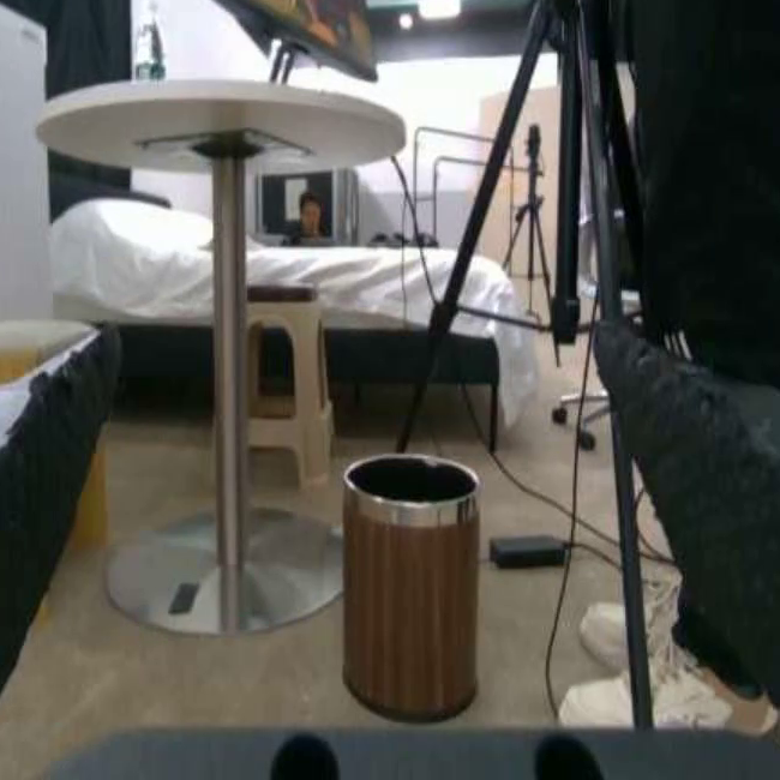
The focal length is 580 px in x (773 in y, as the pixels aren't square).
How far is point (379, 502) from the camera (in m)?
0.827
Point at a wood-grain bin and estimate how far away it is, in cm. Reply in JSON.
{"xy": [408, 581], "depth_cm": 80.9}
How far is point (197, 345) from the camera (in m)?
2.421
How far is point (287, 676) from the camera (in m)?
0.964
